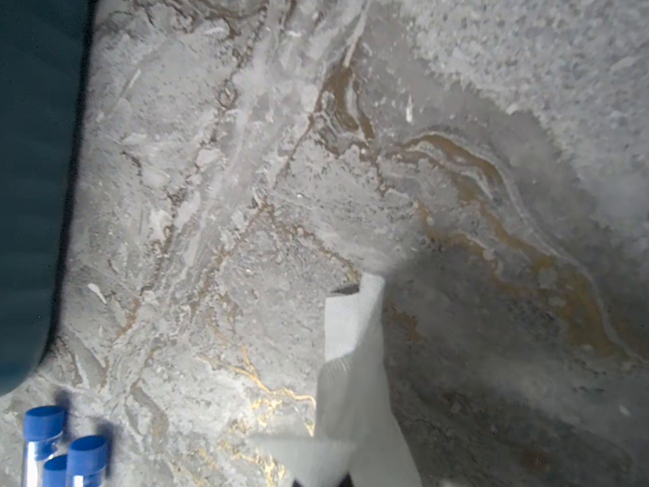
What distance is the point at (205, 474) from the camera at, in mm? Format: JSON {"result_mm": 154}
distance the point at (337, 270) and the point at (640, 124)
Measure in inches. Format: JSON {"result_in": 3.8}
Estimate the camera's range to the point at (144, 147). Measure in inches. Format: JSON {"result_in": 7.0}
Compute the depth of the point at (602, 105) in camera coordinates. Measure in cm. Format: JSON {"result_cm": 10.9}
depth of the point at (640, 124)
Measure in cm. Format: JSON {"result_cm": 10.6}
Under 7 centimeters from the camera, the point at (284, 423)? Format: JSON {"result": false}
